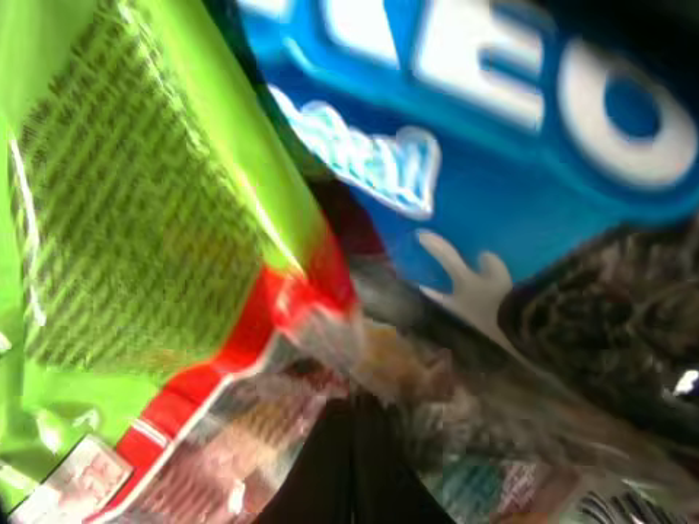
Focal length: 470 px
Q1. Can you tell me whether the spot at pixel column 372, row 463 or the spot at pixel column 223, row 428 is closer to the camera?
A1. spot at pixel column 372, row 463

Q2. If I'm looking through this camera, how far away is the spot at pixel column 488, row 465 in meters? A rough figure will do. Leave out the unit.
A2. 0.08

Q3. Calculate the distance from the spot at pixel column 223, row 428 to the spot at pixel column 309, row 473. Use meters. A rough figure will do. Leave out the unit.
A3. 0.03

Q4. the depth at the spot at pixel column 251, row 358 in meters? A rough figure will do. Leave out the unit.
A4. 0.08

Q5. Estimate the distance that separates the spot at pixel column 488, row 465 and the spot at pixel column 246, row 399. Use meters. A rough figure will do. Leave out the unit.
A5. 0.04

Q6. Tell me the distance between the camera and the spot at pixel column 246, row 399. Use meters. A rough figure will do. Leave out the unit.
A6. 0.09

